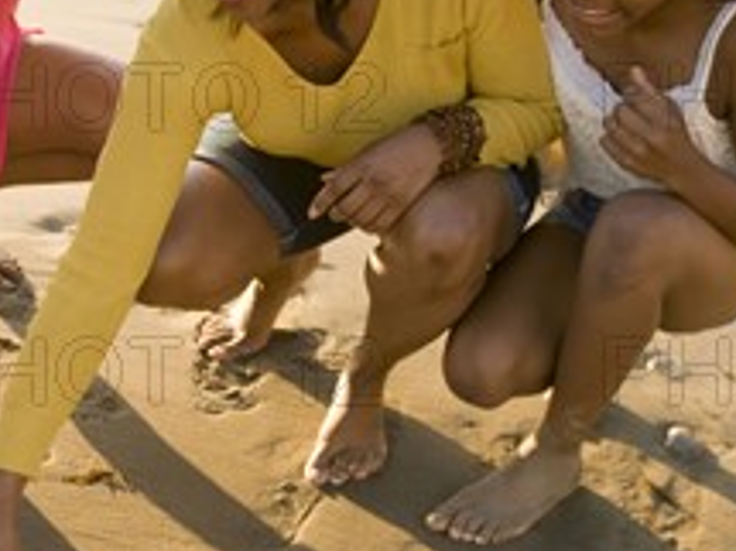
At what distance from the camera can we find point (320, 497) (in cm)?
289

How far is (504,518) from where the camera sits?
2.83m

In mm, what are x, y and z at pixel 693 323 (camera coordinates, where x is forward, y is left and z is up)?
(2876, -524, -76)

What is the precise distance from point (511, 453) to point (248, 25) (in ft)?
2.98

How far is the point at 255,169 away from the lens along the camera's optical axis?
2.92m

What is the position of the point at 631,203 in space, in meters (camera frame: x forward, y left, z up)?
(2.73, -0.41, 0.11)

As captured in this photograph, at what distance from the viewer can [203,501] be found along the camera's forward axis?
2862 millimetres

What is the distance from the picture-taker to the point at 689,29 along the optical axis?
2736 mm

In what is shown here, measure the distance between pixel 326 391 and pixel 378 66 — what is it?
676 mm

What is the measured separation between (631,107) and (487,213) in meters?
0.28

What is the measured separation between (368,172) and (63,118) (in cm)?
90

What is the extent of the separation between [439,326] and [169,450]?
51 cm

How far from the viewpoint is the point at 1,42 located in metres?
3.29

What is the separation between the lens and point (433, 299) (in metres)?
2.79

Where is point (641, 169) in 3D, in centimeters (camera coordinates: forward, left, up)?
(271, -42, 16)

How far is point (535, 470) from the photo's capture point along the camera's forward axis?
288 centimetres

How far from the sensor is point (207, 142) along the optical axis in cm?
298

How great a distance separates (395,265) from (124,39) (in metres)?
1.74
